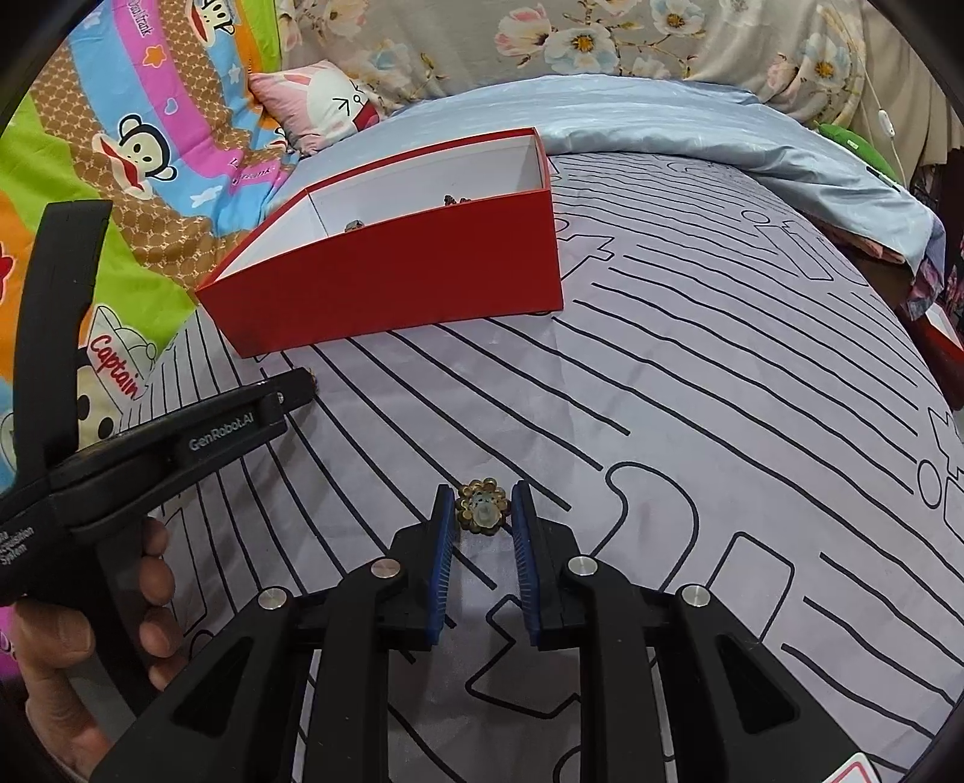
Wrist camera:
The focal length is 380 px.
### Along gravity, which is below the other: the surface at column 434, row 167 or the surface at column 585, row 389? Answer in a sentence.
The surface at column 585, row 389 is lower.

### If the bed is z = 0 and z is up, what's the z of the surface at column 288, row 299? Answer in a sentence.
It's 3.9 cm up.

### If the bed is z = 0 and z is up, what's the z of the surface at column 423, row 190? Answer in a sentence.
It's 2.5 cm up.

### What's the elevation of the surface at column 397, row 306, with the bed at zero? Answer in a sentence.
It's 1.6 cm up.

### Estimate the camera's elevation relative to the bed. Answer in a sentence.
It's 12.0 cm up.

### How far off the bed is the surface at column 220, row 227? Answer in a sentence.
Its height is 5.1 cm.

